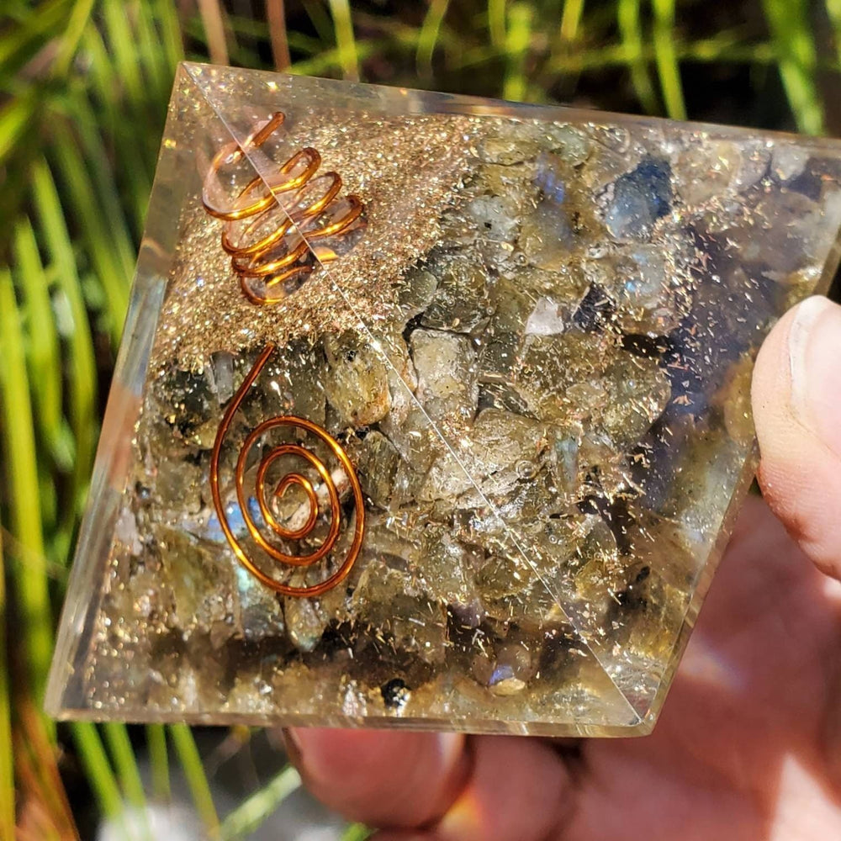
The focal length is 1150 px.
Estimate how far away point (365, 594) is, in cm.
12.6
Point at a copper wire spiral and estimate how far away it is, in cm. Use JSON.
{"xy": [281, 491], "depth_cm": 12.8}
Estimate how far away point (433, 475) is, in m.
0.13
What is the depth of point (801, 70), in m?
0.16
